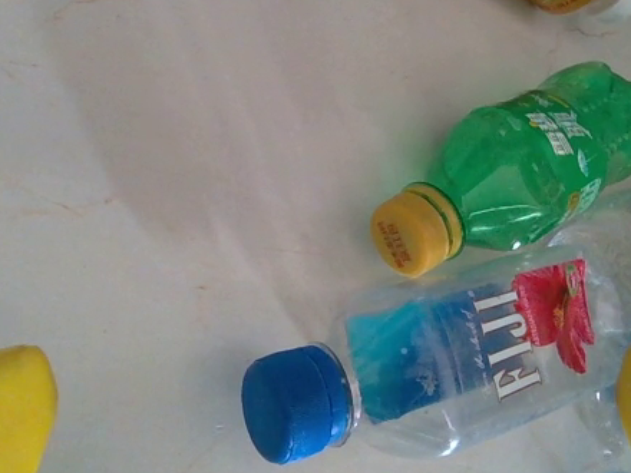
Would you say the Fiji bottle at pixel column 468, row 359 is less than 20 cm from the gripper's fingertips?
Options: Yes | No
Yes
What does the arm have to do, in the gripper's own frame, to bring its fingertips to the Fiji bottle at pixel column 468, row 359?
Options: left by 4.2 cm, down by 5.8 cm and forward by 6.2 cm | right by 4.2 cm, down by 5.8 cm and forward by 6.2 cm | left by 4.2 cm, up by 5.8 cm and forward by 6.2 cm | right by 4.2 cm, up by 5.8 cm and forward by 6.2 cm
right by 4.2 cm, down by 5.8 cm and forward by 6.2 cm
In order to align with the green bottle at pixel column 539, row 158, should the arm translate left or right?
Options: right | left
right
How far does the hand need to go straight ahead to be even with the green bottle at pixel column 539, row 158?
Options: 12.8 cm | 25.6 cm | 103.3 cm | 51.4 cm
12.8 cm
